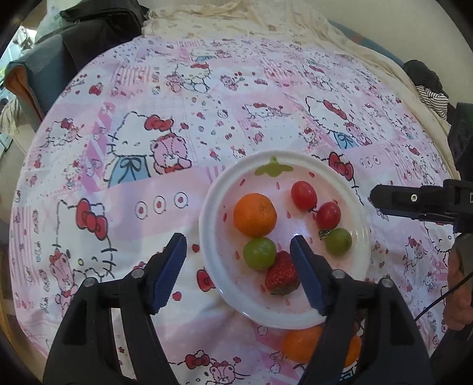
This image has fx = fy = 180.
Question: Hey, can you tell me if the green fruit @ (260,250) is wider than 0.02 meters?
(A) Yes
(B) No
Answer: (A) Yes

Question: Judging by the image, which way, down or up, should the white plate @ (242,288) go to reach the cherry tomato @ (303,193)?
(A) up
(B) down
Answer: (A) up

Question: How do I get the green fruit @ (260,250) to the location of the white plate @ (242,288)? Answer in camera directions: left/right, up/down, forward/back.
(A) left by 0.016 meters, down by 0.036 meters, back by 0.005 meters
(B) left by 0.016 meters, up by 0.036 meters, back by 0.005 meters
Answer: (A) left by 0.016 meters, down by 0.036 meters, back by 0.005 meters

